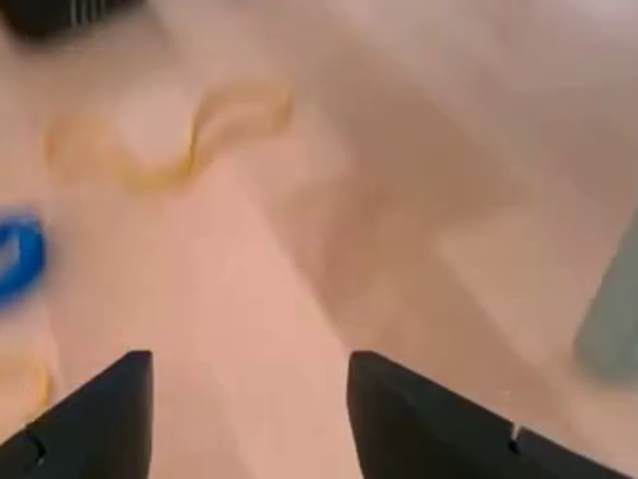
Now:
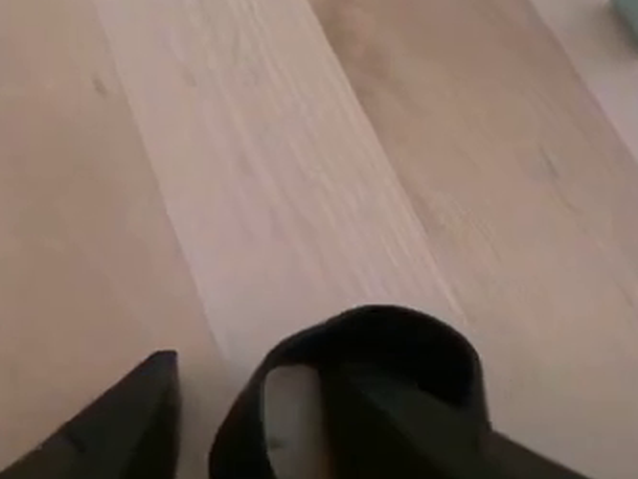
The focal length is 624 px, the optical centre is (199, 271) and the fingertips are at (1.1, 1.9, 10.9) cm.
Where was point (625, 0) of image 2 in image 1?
[584, 344]
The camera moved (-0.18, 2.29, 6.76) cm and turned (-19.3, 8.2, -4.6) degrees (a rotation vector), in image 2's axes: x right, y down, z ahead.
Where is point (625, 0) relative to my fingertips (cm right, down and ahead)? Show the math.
In image 1: (584, 344)
Lens distortion: small
With the camera's turn undone = (584, 344) rotated by (19.3, -8.2, 4.6) degrees = (474, 159)
Parallax in y = 159 - 0 = 159 px
Pixels from centre = 159 - 271 = -112 px
Depth = (focal length * move down - pixels from centre * move ahead) / parallax = (624 * 2.29 - (-112) * 6.76) / 159 = (1428.96 - (-757.12)) / 159 = 2186.08 / 159 = 13.7 cm
Right of the camera = (x - centre x) * depth / focal length = (625 - 199) * 13.7 / 624 = 9.4 cm
Down from the camera = (y - centre y) * depth / focal length = (0 - 271) * 13.7 / 624 = -5.9 cm
Offset = (right, down, depth) - fingertips = (9.4, -5.9, 13.7) - (1.1, 1.9, 10.9) = (8.3, -7.8, 2.8) cm
Is that point where the fingertips would close? no
